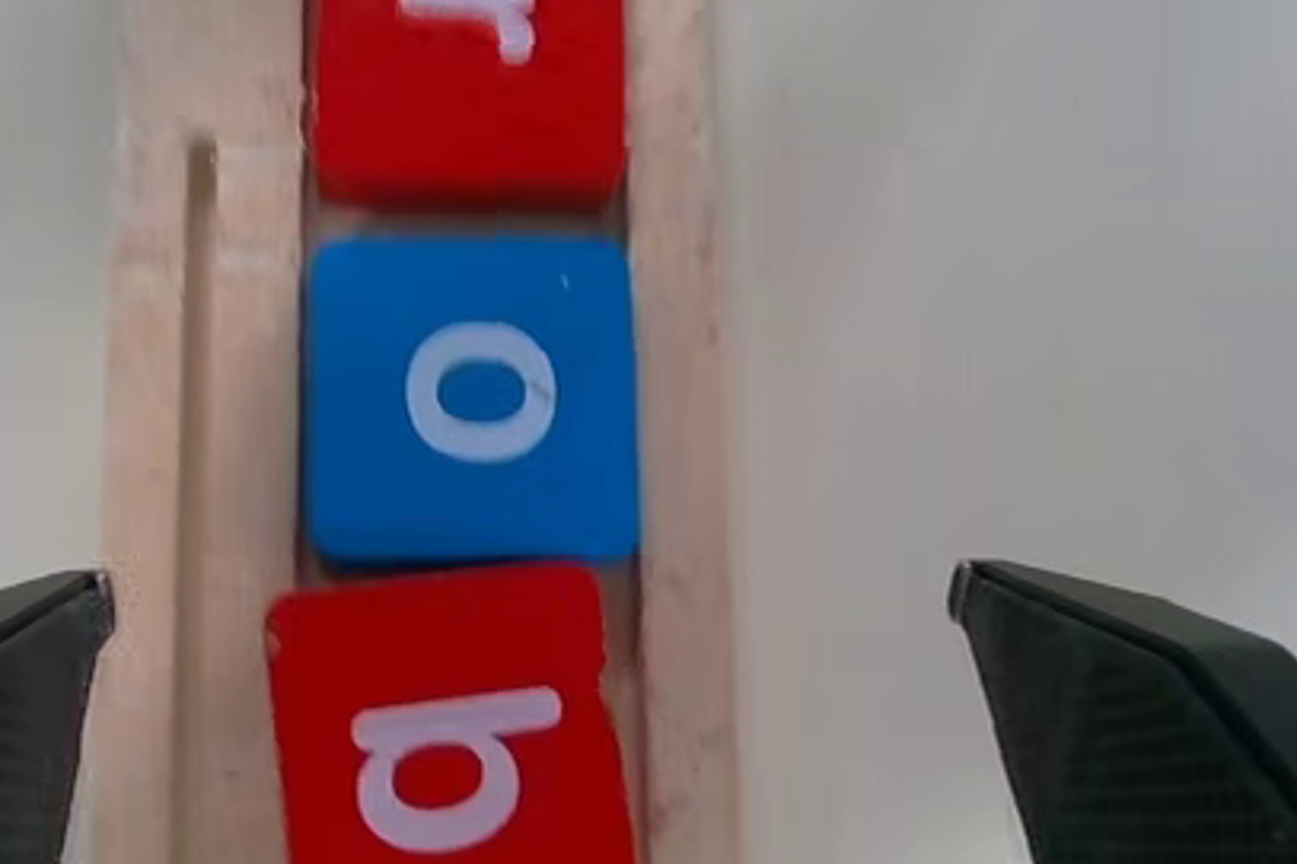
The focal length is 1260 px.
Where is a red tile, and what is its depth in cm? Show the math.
Location: (466, 17)
Endpoints: (317, 52), (623, 52)
Apparent size = 623 − 317 = 306 px
Actual size ≈ 3.1 cm
Distance from the camera = focal length × actual size ÷ apparent size = 1260 × 3.1 ÷ 306 = 12.8 cm
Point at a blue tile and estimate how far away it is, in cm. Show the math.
Location: (473, 361)
Endpoints: (307, 400), (635, 400)
Apparent size = 635 − 307 = 328 px
Actual size ≈ 3.0 cm
Distance from the camera = focal length × actual size ÷ apparent size = 1260 × 3.0 ÷ 328 = 11.5 cm
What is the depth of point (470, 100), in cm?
12.7
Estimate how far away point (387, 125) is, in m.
0.126
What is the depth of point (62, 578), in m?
0.097
